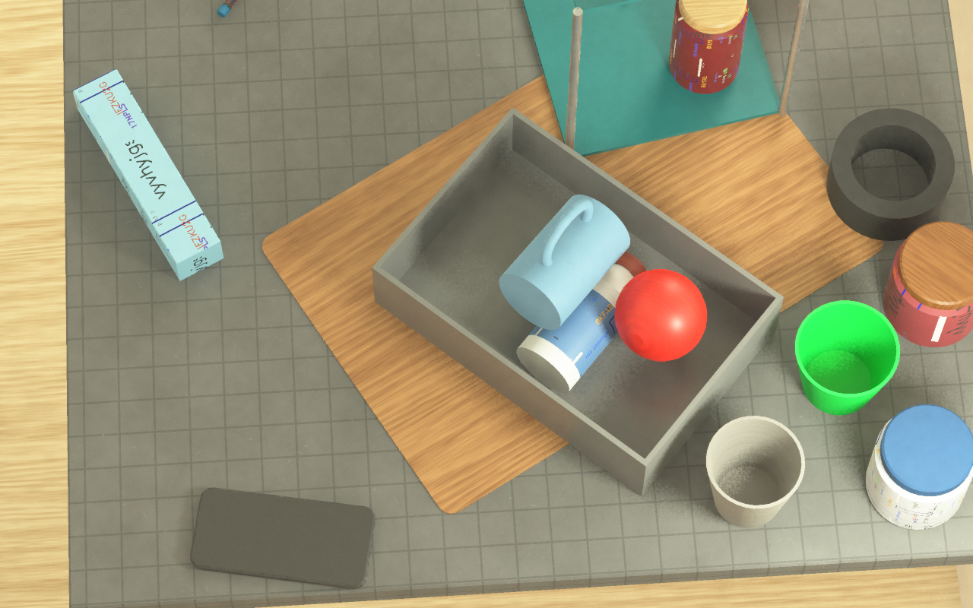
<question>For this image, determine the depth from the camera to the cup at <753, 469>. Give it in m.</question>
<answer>2.67 metres.</answer>
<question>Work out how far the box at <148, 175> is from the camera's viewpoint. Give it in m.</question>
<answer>2.75 metres.</answer>
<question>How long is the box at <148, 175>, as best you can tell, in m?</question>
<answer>0.21 metres.</answer>
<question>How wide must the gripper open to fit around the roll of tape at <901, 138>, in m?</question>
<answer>0.11 metres.</answer>
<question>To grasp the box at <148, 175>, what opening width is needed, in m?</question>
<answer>0.05 metres.</answer>
